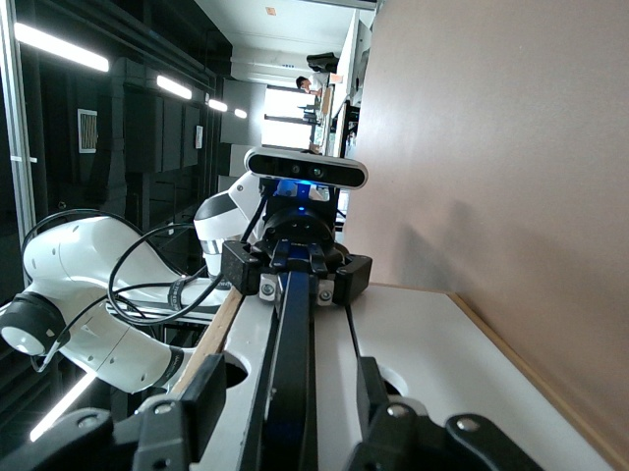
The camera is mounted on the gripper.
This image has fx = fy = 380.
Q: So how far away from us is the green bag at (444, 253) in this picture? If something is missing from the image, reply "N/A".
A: N/A
Q: What depth does the camera see the spot at (473, 295) at?
A: 33.9 cm.
Q: What's the range from the camera to the spot at (456, 249)?
A: 38.8 cm.
Q: Can you see the bar?
A: Yes.
